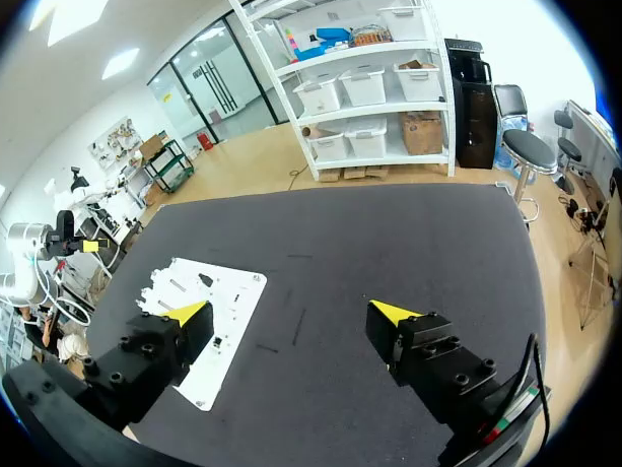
**Question:** Range to the board at (238, 292)? Measure in centimeters. Digits only.
**Answer:** 34.7

**Question:** Work out how far point (178, 188) is from the board at (238, 292). Measure in centimeters. Digits only.
**Answer:** 320.1

**Question:** I'm checking: point (122, 160) further than 460 cm from the camera? True or false?
**Answer:** false

**Question:** How far away does point (138, 307) sit from the point where this was shot? Measure in centimeters. Digits only.
**Answer:** 41.4

**Question:** From point (138, 307), how far is point (122, 160)? Measure in centimeters. Digits only.
**Answer:** 373.9

